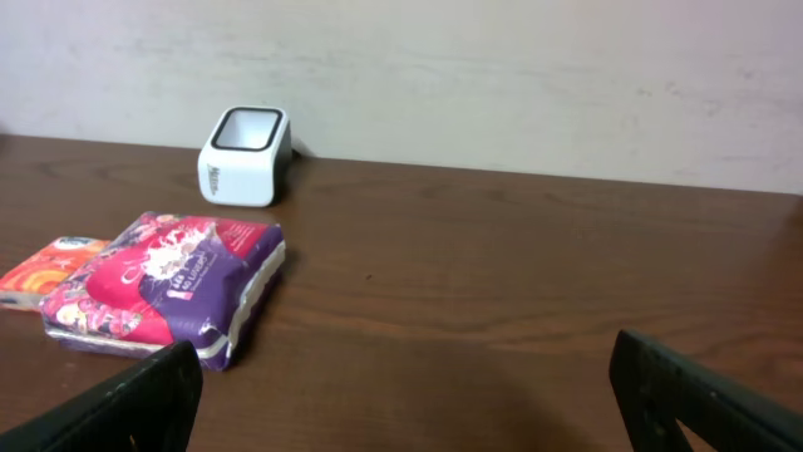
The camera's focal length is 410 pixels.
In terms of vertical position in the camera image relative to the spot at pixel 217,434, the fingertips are further up.
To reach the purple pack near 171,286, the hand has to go left.
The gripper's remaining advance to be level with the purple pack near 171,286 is 6 inches.
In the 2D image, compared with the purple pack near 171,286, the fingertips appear lower.
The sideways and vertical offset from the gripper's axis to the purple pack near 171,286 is 6 inches to the left and 3 inches down.
